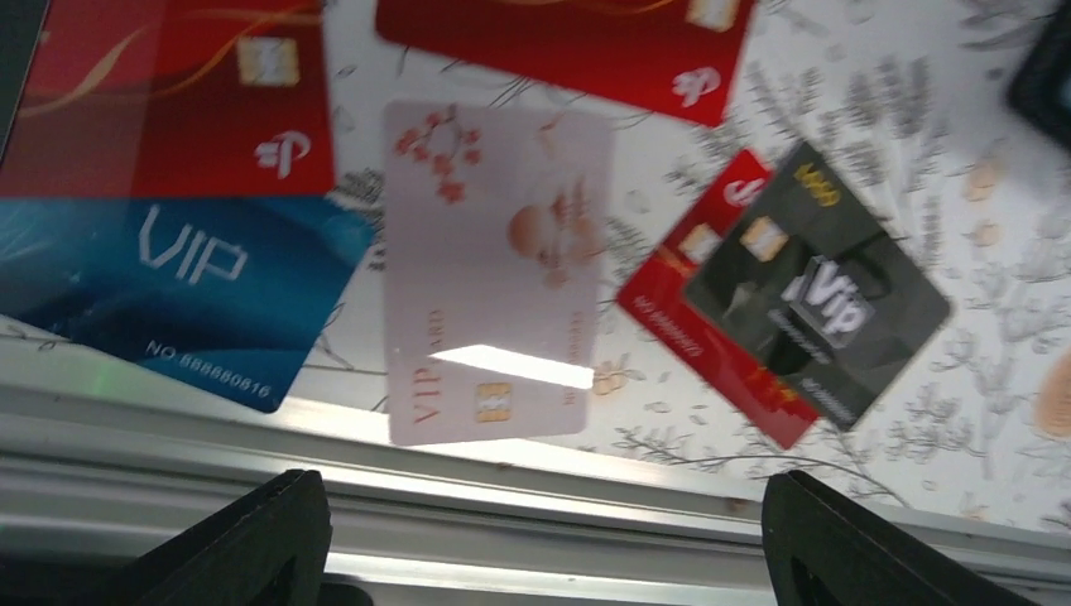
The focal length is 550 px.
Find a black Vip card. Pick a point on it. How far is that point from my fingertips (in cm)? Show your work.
Where the fingertips would meet: at (548, 499), depth ≈ 9.5 cm
Black Vip card: at (808, 287), depth ≈ 15.9 cm
Ahead = object depth − fingertip depth = 15.9 − 9.5 = 6.4 cm
Right of the fingertips ≈ 7.7 cm
Down from the fingertips ≈ -3.9 cm
Straight-line distance = √(ahead² + right² + down²) = √(6.4² + 7.7² + (-3.9)²) = 10.7 cm
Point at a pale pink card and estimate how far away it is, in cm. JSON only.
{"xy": [496, 171], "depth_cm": 12.8}
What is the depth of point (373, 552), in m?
0.149
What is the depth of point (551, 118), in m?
0.127
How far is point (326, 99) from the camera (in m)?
0.115
